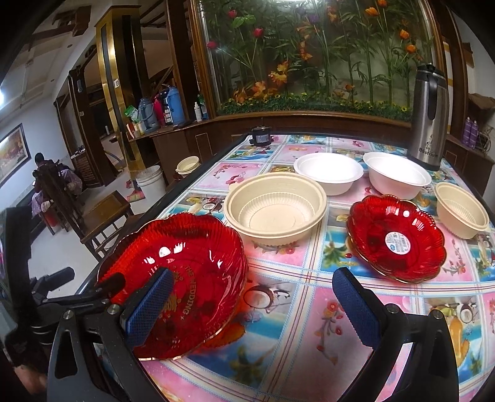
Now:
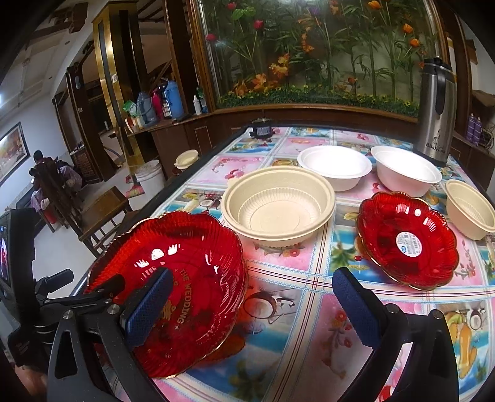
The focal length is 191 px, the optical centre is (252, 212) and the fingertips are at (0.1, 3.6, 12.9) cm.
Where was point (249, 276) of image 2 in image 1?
[248, 271]
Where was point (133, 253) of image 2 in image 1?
[139, 252]
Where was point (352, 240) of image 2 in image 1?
[343, 239]
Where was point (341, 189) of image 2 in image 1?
[334, 193]
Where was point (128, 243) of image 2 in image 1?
[136, 242]
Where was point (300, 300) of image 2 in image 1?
[295, 292]
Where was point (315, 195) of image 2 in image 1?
[309, 199]
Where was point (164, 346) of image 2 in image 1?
[170, 335]
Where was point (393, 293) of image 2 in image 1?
[382, 287]
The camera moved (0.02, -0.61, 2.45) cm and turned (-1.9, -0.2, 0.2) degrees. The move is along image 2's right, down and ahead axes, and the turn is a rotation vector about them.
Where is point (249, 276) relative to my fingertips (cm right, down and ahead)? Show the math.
Same point in image 1: (248, 271)
Lens distortion: small
With the camera's turn undone = (248, 271) rotated by (1.9, 0.2, -0.2) degrees = (249, 264)
Disparity in y = 264 - 276 = -12 px
Pixels from centre = 264 - 212 = 52 px
Depth = (focal length * move down - pixels from centre * move ahead) / disparity = (191 * (-0.61) - 52 * 2.45) / (-12) = (-116.51 - 127.4) / (-12) = -243.91 / (-12) = 20.3 cm
Right of the camera ~ -0.4 cm
Down from the camera ~ 7.1 cm
Offset = (right, down, depth) - fingertips = (-0.4, 7.1, 20.3) - (0.1, 3.6, 12.9) = (-0.5, 3.5, 7.4) cm
Would closing now pinch that exact spot? no
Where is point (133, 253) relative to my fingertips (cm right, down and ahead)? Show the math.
Same point in image 1: (139, 252)
Lens distortion: too large to triangulate
Depth by eye ~ 24.1 cm
Right of the camera ~ -18.0 cm
Down from the camera ~ 6.2 cm
Offset = (right, down, depth) - fingertips = (-18.0, 6.2, 24.1) - (0.1, 3.6, 12.9) = (-18.1, 2.6, 11.2) cm
Would closing now pinch that exact spot? no
